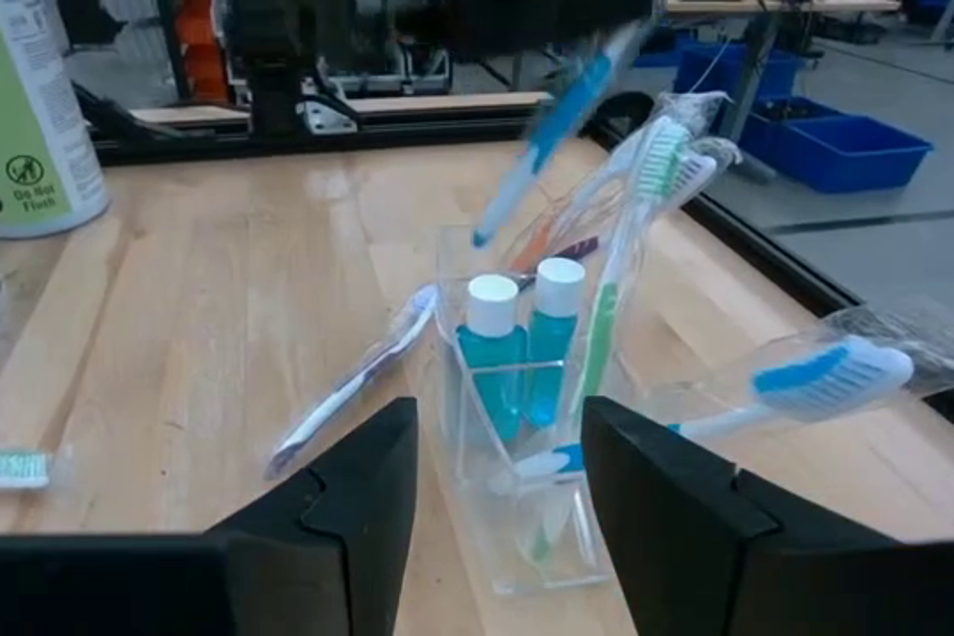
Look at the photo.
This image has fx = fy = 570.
Can you tell me the distance from the gripper's fingers to the white cap at (x=490, y=308)? Measure in cm. Reply in plain English.
Answer:
About 13.4 cm.
how far is the blue-bristled toothbrush at (x=615, y=53) away from the gripper tips
Measure in cm. Reply in plain English.
Answer:
Roughly 18.6 cm.
